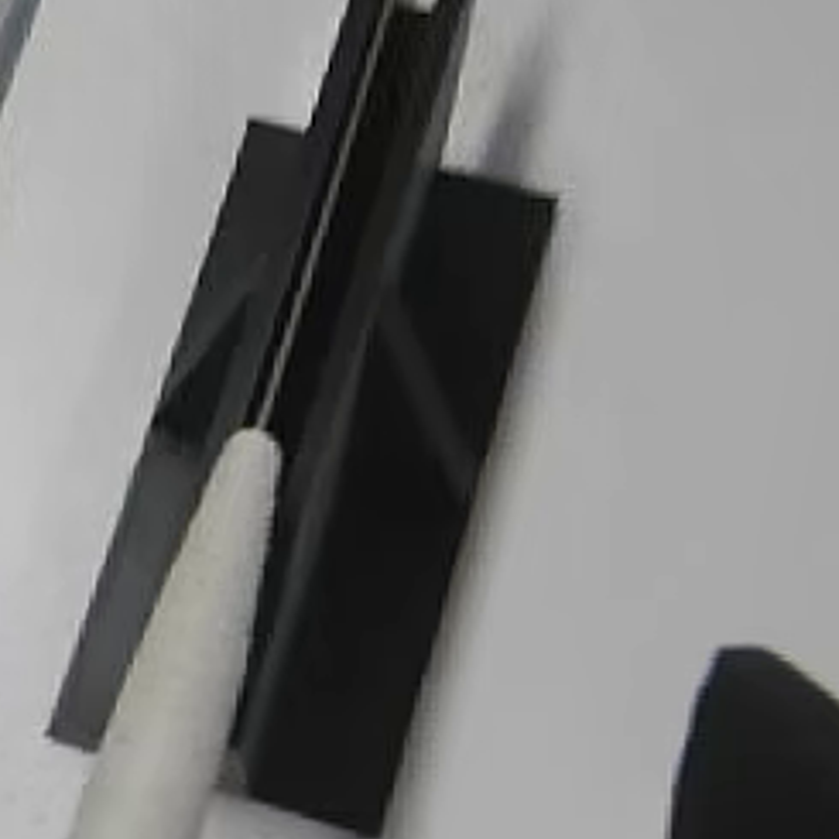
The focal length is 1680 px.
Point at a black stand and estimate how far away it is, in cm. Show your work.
Location: (409, 484)
Edge pixels: (194, 295), (502, 390)
Apparent span = √((502 - 194)² + (390 - 295)²) = 322 px
Real span ≈ 7.6 cm
Distance = focal length · real span / apparent span = 1680 · 7.6 / 322 = 39.7 cm
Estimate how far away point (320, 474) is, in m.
0.281
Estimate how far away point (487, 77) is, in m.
0.414
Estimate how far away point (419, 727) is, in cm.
37.9
